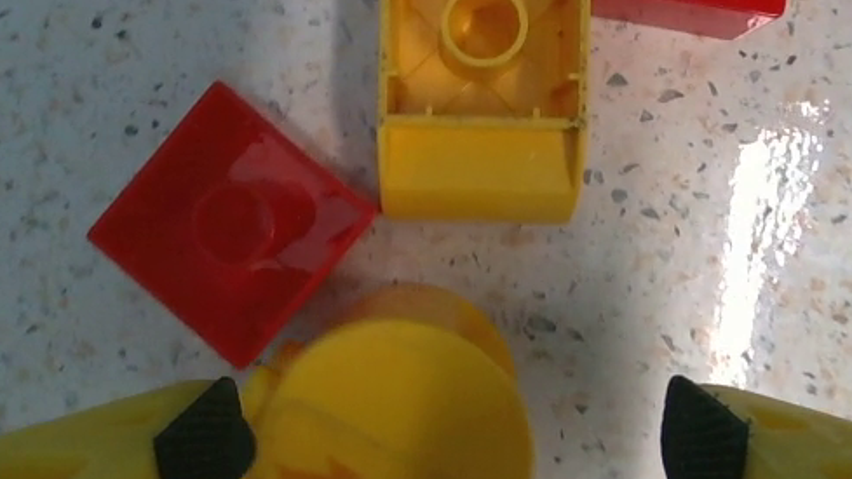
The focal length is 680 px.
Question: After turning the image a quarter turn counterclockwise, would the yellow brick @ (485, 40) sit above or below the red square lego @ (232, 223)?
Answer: above

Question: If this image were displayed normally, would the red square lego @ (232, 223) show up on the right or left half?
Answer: left

